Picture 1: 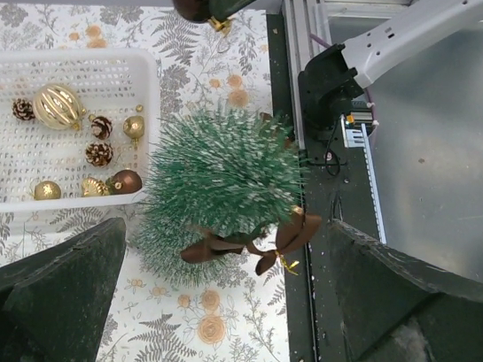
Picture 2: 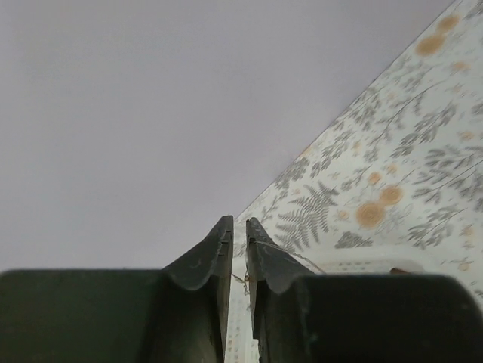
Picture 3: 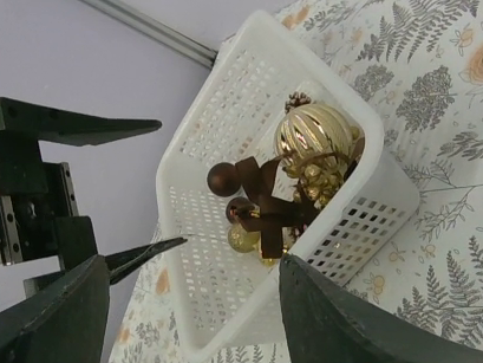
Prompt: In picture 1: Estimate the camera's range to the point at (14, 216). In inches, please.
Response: 21.2 inches.

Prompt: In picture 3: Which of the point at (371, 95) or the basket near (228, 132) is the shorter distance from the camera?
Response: The point at (371, 95).

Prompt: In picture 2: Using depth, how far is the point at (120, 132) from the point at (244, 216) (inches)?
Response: 11.7 inches.

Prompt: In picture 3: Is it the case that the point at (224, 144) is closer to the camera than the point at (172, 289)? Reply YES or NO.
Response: NO.

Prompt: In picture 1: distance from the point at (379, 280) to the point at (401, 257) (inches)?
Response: 0.4 inches.

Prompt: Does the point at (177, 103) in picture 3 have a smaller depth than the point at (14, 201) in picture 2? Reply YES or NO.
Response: NO.

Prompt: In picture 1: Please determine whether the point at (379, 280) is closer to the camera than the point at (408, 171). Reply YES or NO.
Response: YES.

